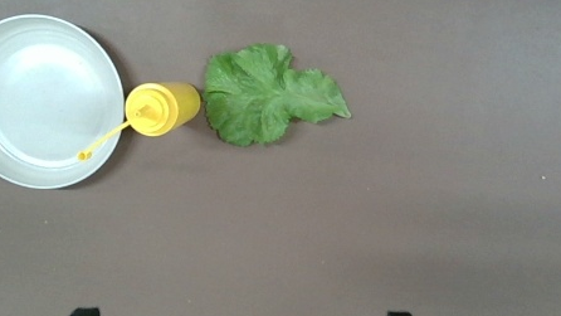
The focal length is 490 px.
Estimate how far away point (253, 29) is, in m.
0.562
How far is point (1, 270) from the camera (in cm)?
60.6
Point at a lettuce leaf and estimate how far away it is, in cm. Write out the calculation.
Pixel: (255, 93)
Endpoints: (206, 110), (324, 73)
Apparent size = sqrt((324 - 206)^2 + (110 - 73)^2) = 124 px
Physical size ≈ 14.2 cm
Depth = focal length * physical size / apparent size = 490 * 14.2 / 124 = 56.1 cm
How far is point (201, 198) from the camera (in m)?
0.589
